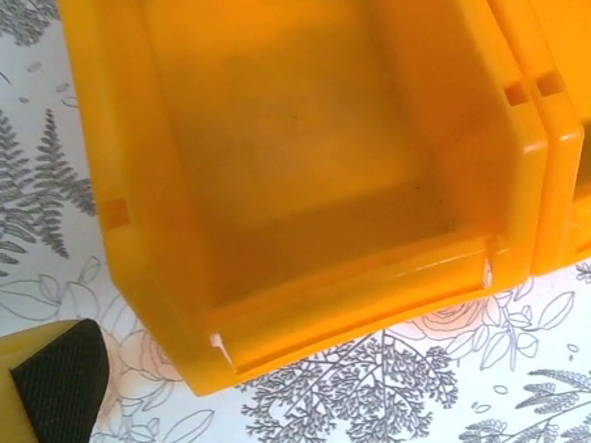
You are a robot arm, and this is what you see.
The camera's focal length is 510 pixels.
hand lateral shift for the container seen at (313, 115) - 0.014m to the left.
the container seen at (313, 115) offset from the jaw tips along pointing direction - 0.133m.
